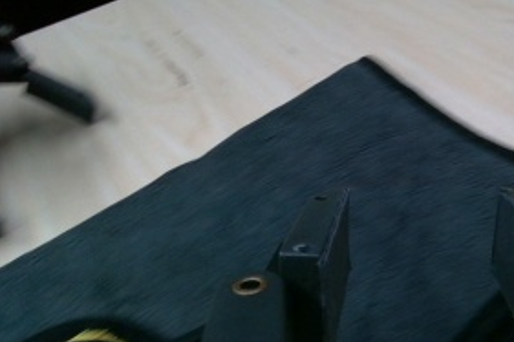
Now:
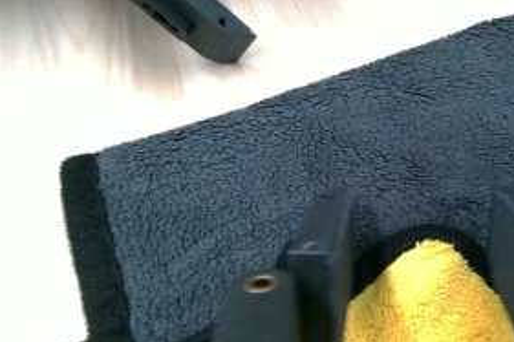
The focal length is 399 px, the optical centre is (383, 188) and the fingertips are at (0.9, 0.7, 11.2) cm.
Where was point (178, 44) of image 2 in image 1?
out of view
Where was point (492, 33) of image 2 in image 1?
[169, 180]
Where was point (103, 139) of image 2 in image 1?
out of view
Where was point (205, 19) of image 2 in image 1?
out of view
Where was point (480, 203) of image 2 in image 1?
[138, 296]
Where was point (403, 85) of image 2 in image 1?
[105, 230]
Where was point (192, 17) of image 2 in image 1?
out of view
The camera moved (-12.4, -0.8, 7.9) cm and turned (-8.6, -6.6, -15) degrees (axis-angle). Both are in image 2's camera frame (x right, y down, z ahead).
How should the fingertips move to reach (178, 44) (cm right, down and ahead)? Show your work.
Same point in image 1: out of view, so can't triangulate
Depth ≈ 17.1 cm
Right of the camera = (x - centre x) * depth / focal length = (178 - 383) * 17.1 / 399 = -8.8 cm
Down from the camera = (y - centre y) * depth / focal length = (44 - 188) * 17.1 / 399 = -6.2 cm
Offset = (right, down, depth) - fingertips = (-8.8, -6.2, 17.1) - (0.9, 0.7, 11.2) = (-9.7, -6.9, 5.9) cm
If I closed now, would that point be between the fingertips? no
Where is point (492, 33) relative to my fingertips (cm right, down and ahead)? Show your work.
Same point in image 1: (169, 180)
Lens distortion: small
Corrected for the turn = (169, 180) rotated by (8.6, 6.6, 15) degrees = (237, 74)
Shift in x = 237 - 492 = -255 px
Pixels from centre = 237 - 383 = -146 px
Depth = (focal length * move right - pixels from centre * move ahead) / shift = (399 * (-12.4) - (-146) * 7.9) / (-255) = (-4947.6 - (-1153.4)) / (-255) = -3794.2 / (-255) = 14.9 cm
Right of the camera = (x - centre x) * depth / focal length = (492 - 383) * 14.9 / 399 = 4.1 cm
Down from the camera = (y - centre y) * depth / focal length = (33 - 188) * 14.9 / 399 = -5.8 cm
Offset = (right, down, depth) - fingertips = (4.1, -5.8, 14.9) - (0.9, 0.7, 11.2) = (3.2, -6.5, 3.7) cm
If I closed now, would that point be between the fingertips? no
